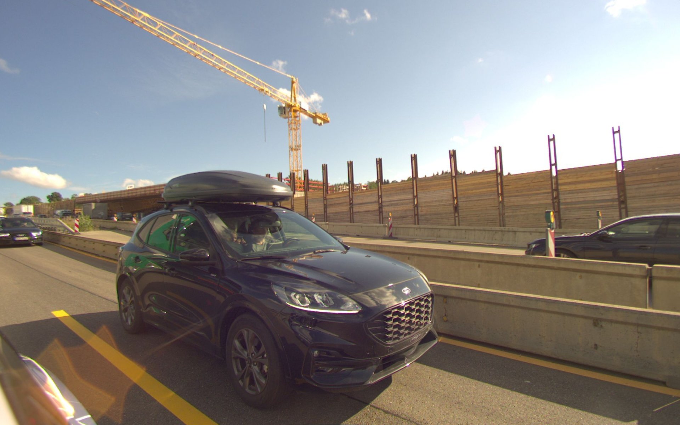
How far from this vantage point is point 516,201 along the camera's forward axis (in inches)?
886

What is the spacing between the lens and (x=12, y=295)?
22.7ft

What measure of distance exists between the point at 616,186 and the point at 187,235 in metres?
23.1

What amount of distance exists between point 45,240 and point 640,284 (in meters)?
27.6

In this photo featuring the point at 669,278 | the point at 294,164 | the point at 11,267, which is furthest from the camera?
the point at 294,164

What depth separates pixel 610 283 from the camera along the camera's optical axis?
186 inches

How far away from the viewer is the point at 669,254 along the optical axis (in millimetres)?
6386

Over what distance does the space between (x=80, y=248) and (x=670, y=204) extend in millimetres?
28413

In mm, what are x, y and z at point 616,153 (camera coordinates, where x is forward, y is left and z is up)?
(19309, -15367, 3061)

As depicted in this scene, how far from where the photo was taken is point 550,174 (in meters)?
21.3

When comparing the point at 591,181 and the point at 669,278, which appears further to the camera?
the point at 591,181

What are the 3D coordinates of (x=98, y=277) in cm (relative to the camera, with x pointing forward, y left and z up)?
(901, 601, -164)

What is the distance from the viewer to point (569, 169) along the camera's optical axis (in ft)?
67.9

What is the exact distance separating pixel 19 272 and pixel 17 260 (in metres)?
3.94

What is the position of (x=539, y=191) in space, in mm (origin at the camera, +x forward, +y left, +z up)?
(21658, -12553, 1162)

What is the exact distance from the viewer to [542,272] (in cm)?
534

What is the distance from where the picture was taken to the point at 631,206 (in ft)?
61.9

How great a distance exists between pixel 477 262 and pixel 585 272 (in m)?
1.57

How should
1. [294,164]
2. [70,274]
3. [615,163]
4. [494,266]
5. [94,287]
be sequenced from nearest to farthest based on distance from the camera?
[494,266]
[94,287]
[70,274]
[615,163]
[294,164]

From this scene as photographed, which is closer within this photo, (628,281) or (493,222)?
(628,281)

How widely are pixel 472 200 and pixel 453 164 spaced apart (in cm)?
285

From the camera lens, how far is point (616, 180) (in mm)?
19302

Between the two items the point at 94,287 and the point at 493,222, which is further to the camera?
the point at 493,222
